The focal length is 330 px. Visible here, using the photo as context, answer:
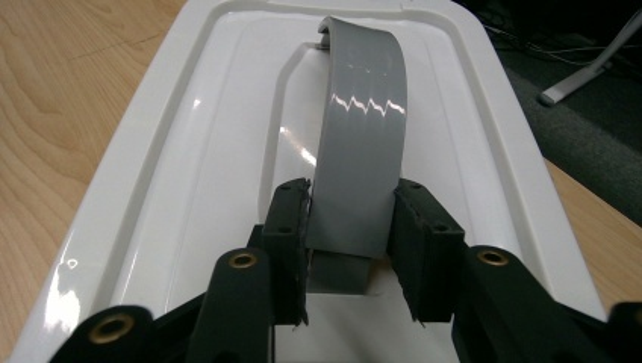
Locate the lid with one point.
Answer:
(188,168)

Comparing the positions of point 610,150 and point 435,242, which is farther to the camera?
point 610,150

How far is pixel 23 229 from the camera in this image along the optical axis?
0.234m

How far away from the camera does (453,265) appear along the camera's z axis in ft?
0.245

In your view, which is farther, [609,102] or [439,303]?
[609,102]

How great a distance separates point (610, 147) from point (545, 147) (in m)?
0.272

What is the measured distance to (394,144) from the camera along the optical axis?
0.319 feet

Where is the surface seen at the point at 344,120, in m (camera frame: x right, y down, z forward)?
(0.007, -0.018, 0.096)

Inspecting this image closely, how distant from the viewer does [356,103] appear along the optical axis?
9.7cm

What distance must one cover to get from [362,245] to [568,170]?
1.403 meters

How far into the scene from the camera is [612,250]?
0.886 feet

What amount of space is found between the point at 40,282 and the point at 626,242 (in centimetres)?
44.6

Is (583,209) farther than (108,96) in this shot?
No

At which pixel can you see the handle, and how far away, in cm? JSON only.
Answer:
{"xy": [364, 127], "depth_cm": 9.6}

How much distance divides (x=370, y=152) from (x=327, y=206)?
0.020 metres

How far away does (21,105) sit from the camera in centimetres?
29.5

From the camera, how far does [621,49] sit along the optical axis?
151.0cm

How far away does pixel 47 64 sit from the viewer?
326 mm

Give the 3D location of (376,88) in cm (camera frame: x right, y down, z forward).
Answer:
(1.7, -2.9, 10.2)
